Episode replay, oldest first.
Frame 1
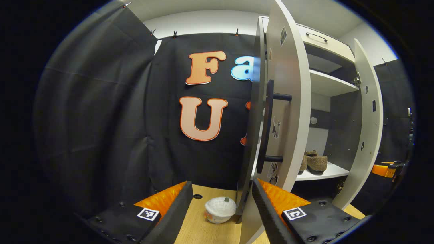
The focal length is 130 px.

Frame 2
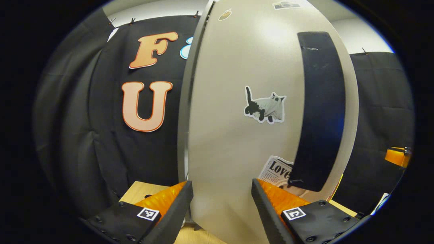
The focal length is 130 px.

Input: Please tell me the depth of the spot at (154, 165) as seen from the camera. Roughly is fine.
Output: about 66 cm
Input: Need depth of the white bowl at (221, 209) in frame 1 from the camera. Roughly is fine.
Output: about 40 cm
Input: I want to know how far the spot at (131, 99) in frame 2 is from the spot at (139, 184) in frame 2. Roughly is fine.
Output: about 59 cm
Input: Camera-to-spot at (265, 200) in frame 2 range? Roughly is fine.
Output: about 9 cm
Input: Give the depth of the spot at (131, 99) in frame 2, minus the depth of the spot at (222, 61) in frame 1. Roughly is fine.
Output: -19 cm
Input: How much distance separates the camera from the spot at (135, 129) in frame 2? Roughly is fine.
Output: about 61 cm
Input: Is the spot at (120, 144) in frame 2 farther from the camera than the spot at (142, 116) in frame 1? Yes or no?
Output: no
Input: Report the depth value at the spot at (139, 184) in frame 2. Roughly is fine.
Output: about 61 cm
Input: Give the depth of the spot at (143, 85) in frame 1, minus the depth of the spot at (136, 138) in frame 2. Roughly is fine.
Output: 12 cm
